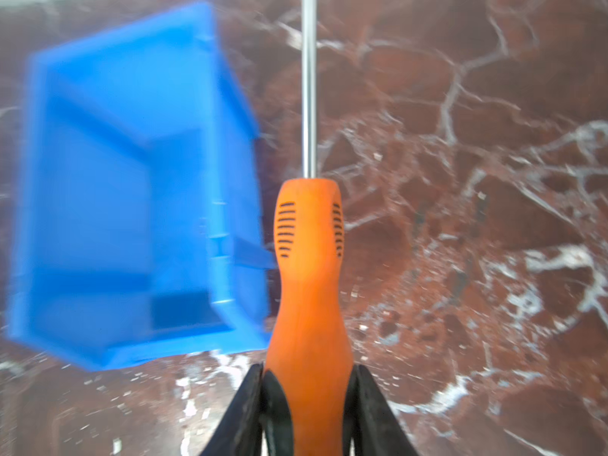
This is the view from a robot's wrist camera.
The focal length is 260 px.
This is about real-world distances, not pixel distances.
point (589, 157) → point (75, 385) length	54.7 centimetres
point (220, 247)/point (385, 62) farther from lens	point (385, 62)
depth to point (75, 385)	27.3 centimetres
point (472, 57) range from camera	26.3 centimetres
